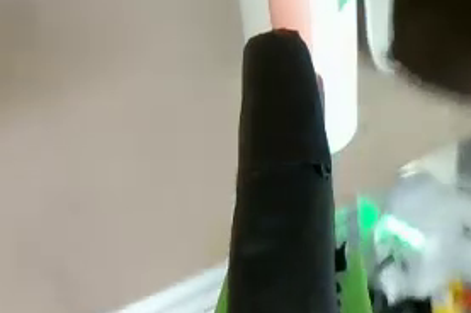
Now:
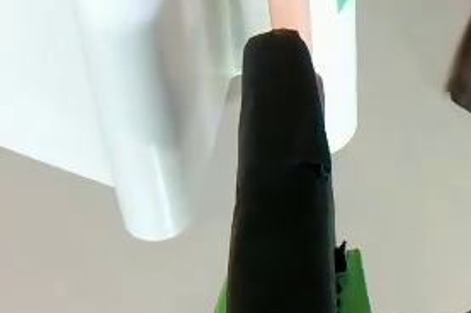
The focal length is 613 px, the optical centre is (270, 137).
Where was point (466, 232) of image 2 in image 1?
hidden
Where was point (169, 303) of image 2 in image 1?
out of view
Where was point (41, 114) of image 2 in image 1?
out of view
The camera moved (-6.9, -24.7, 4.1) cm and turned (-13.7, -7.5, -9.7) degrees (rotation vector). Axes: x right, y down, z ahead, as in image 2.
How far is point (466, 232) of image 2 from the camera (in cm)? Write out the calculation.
Match in image 1: hidden, so can't triangulate
Estimated depth: about 51.3 cm
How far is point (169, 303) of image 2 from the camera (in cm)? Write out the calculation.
Match in image 1: out of view, so can't triangulate
Estimated depth: about 38.0 cm
